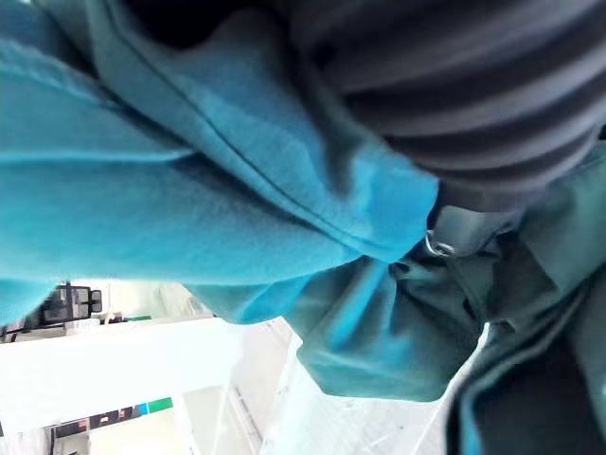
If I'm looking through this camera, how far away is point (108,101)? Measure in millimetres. 52
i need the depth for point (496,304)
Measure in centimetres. 12.7
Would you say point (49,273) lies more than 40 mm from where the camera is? Yes
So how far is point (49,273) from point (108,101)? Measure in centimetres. 3.6
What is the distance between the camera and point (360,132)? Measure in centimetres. 7.0
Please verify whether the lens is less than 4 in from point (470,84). Yes
